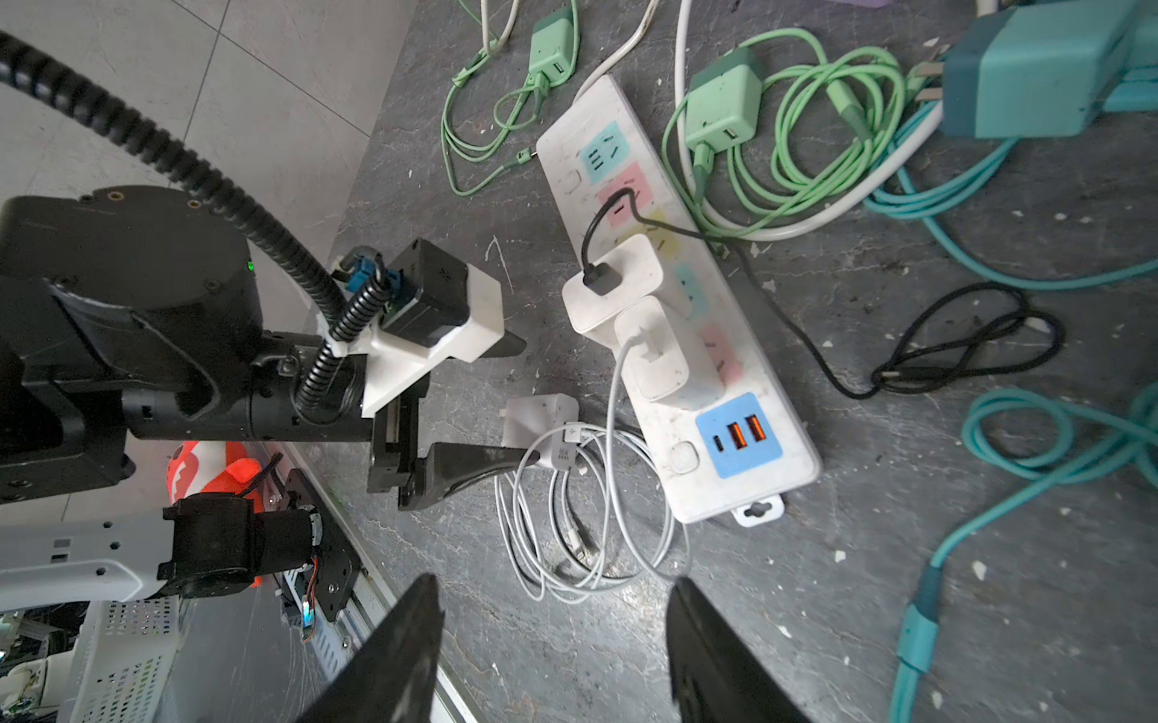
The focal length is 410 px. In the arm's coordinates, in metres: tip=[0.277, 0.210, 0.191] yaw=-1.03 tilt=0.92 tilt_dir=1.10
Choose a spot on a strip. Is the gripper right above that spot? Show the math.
Strip: pixel (721, 494)
Where the gripper would land: (726, 525)
Error right in the picture: about 0.007 m
Error up in the picture: about 0.017 m
Picture right, in the arm's axes = (cos(yaw), sin(yaw)) = (cos(-1.03), sin(-1.03)) = (0.515, -0.857)
Picture up, in the arm's axes = (-sin(yaw), cos(yaw)) = (0.857, 0.515)
Move = error right * picture right + error up * picture up = 0.007 * (0.515, -0.857) + 0.017 * (0.857, 0.515) = (0.018, 0.003) m
New position = tip + move = (0.277, 0.210) + (0.018, 0.003) = (0.295, 0.213) m
Distance to move = sqrt(0.018^2 + 0.003^2) = 0.018 m
Lined up (within 0.02 m)? 0.018 < 0.02, so yes
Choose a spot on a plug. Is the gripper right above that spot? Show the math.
Plug: pixel (541, 416)
Where the gripper would land: (726, 525)
Error right in the picture: about -0.113 m
Error up in the picture: about 0.067 m
Picture right, in the arm's axes = (cos(yaw), sin(yaw)) = (cos(-1.03), sin(-1.03)) = (0.515, -0.857)
Picture up, in the arm's axes = (-sin(yaw), cos(yaw)) = (0.857, 0.515)
Move = error right * picture right + error up * picture up = -0.113 * (0.515, -0.857) + 0.067 * (0.857, 0.515) = (-0.001, 0.131) m
New position = tip + move = (0.277, 0.210) + (-0.001, 0.131) = (0.276, 0.341) m
Distance to move = sqrt((-0.001)^2 + 0.131^2) = 0.131 m
Lined up (within 0.02 m)? 0.131 >= 0.02, so no
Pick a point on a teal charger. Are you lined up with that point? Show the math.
Teal charger: pixel (1033, 76)
Where the gripper would land: (726, 525)
Error right in the picture: about 0.144 m
Error up in the picture: about 0.164 m
Picture right, in the arm's axes = (cos(yaw), sin(yaw)) = (cos(-1.03), sin(-1.03)) = (0.515, -0.857)
Picture up, in the arm's axes = (-sin(yaw), cos(yaw)) = (0.857, 0.515)
Move = error right * picture right + error up * picture up = 0.144 * (0.515, -0.857) + 0.164 * (0.857, 0.515) = (0.215, -0.039) m
New position = tip + move = (0.277, 0.210) + (0.215, -0.039) = (0.492, 0.171) m
Distance to move = sqrt(0.215^2 + (-0.039)^2) = 0.219 m
Lined up (within 0.02 m)? 0.219 >= 0.02, so no
